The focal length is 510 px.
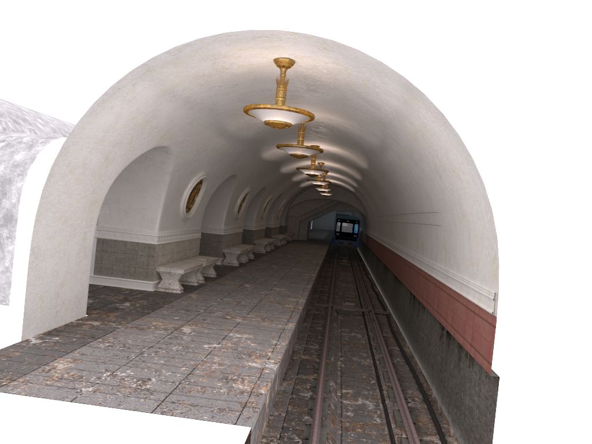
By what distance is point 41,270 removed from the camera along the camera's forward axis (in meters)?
6.58

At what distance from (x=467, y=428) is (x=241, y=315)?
4.09m

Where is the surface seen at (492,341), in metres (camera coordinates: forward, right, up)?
(5.86, 2.25, -1.36)

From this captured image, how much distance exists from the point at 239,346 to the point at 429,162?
402 centimetres

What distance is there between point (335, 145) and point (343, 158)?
2554mm

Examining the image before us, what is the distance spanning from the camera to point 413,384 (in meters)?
9.49

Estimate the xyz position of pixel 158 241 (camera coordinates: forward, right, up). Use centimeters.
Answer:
(1067, -287, -40)

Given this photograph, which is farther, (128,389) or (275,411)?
(275,411)

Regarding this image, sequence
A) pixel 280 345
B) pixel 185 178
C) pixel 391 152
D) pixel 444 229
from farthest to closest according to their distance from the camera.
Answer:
1. pixel 185 178
2. pixel 391 152
3. pixel 444 229
4. pixel 280 345

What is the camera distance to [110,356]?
6057 millimetres

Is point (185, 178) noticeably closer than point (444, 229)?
No

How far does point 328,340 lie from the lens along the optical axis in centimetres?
1176

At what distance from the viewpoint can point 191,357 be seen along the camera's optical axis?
633 cm

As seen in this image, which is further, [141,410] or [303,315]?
[303,315]

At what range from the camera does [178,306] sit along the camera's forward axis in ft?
30.7

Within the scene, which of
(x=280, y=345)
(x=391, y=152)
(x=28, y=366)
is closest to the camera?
(x=28, y=366)

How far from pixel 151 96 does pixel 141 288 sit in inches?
191

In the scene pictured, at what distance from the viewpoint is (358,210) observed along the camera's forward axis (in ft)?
122

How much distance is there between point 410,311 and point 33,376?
9.41 metres

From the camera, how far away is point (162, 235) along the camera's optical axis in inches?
426

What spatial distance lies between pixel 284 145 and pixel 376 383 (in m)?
4.98

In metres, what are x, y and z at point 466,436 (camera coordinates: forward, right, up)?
(6.84, 2.28, -2.87)

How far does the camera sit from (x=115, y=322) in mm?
7668
